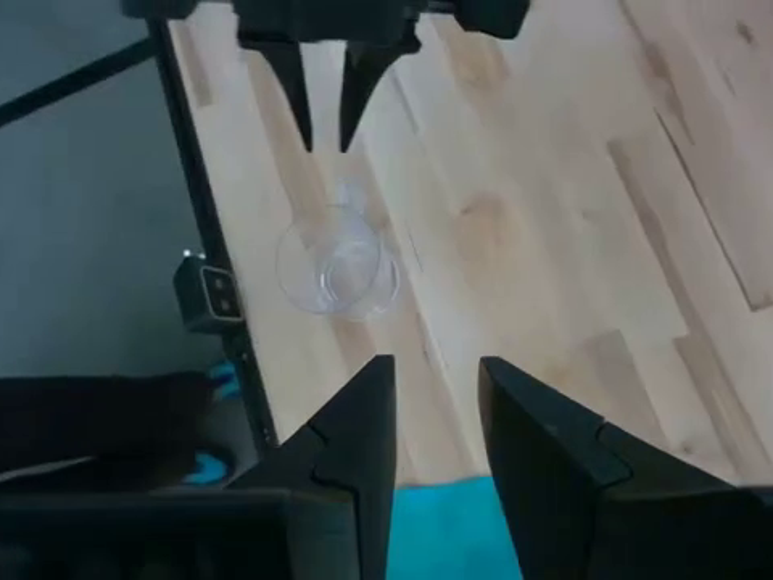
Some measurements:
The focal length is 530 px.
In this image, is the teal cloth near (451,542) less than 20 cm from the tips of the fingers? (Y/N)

N

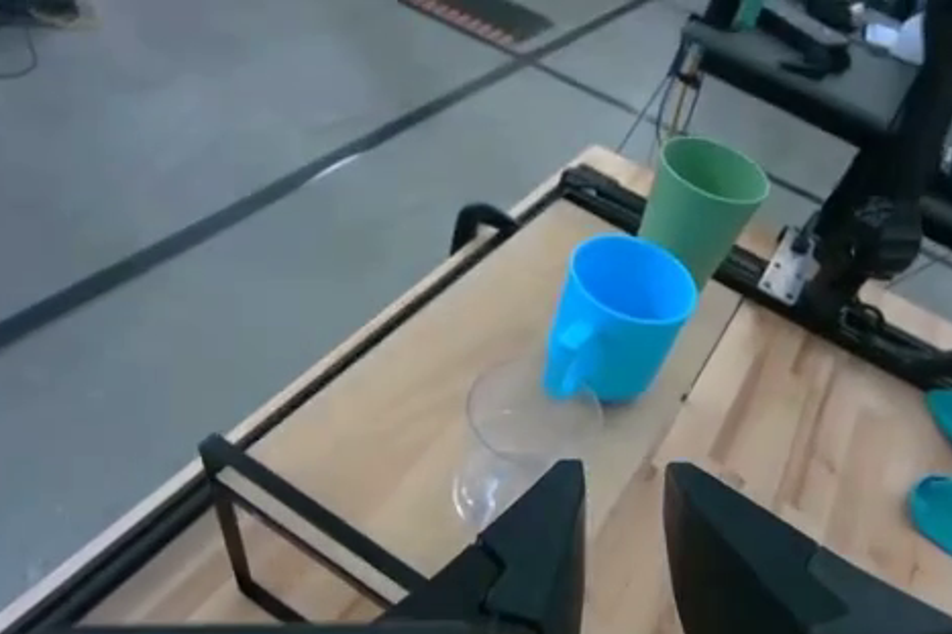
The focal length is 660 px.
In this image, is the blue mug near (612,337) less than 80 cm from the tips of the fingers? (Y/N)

Y

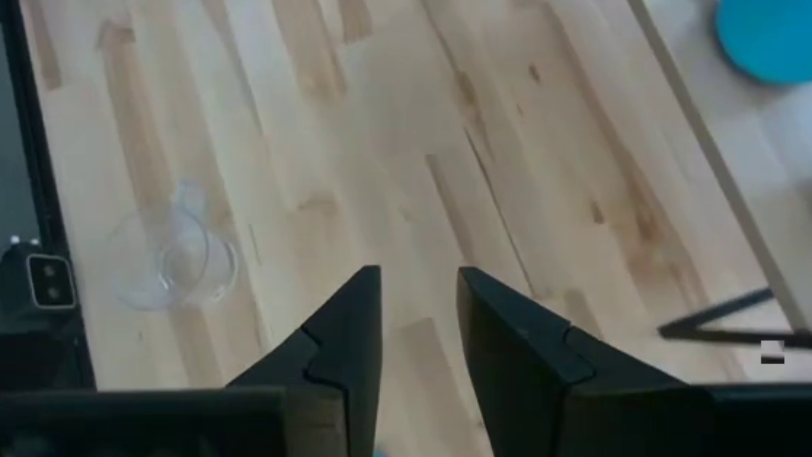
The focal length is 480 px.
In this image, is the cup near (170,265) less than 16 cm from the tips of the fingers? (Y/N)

N

